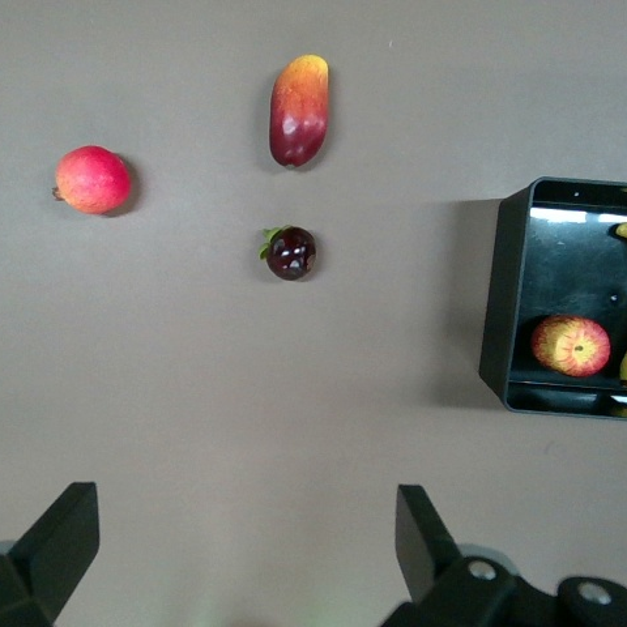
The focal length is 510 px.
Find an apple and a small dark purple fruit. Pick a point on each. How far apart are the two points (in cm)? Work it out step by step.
Apple: pixel (571, 345), depth: about 55.1 cm
Small dark purple fruit: pixel (288, 251), depth: about 56.5 cm
Offset in the image plane: about 32.8 cm
Depth offset = 56.5 - 55.1 = 1.4 cm
Distance = sqrt(offset in the image plane^2 + depth offset^2) = sqrt(32.8^2 + 1.4^2) = 32.8 cm
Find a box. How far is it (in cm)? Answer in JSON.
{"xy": [559, 260], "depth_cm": 60.5}
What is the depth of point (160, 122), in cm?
60.5
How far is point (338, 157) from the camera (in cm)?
60.1
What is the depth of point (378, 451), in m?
0.649
